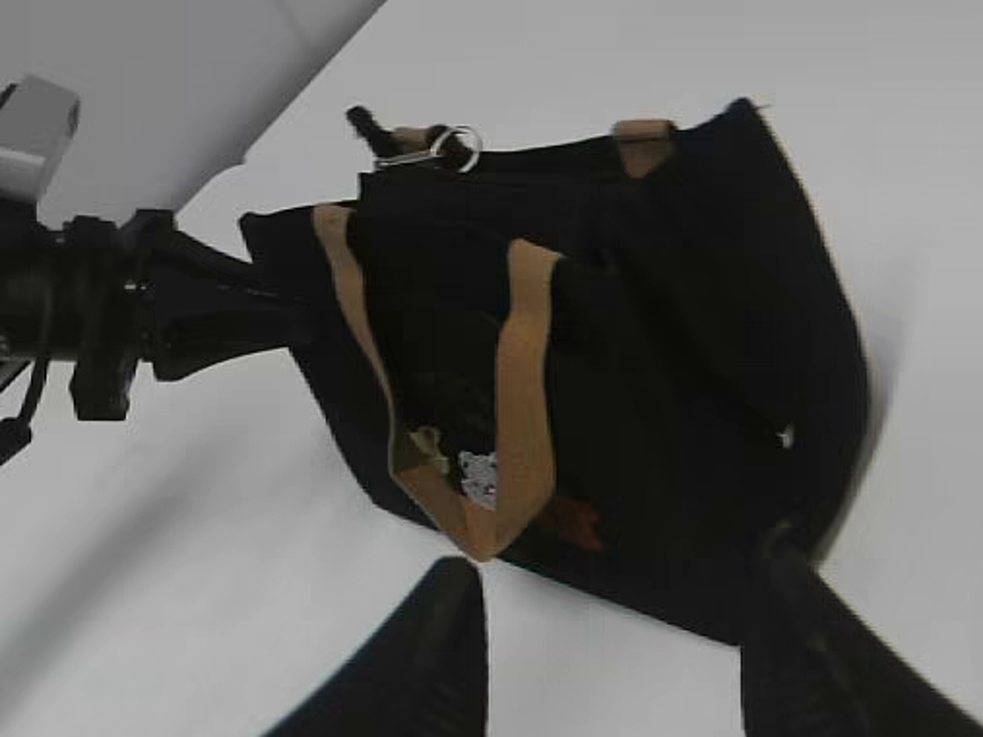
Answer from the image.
[INFO] fingertip-to-bag located at <681, 352> lateral offset: right 1.2 inches
[INFO] TCP approach offset of the bag located at <681, 352>: 10.2 inches
